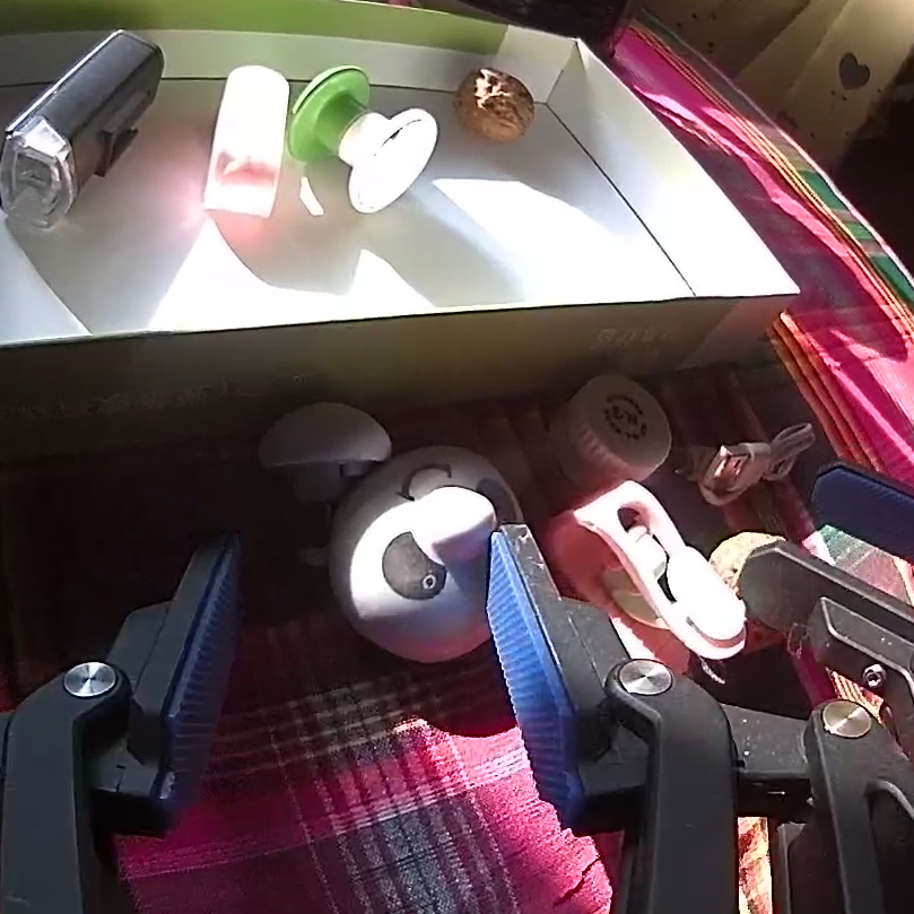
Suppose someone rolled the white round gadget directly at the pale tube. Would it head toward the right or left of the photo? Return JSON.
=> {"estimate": "left"}
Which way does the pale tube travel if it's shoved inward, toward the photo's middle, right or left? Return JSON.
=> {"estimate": "right"}
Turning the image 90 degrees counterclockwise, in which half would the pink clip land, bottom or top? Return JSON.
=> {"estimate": "top"}
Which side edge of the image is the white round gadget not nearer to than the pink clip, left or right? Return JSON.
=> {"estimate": "right"}
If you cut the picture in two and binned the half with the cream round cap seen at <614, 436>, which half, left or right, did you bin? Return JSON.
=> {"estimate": "right"}
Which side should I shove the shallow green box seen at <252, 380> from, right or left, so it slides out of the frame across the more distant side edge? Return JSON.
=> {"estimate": "left"}
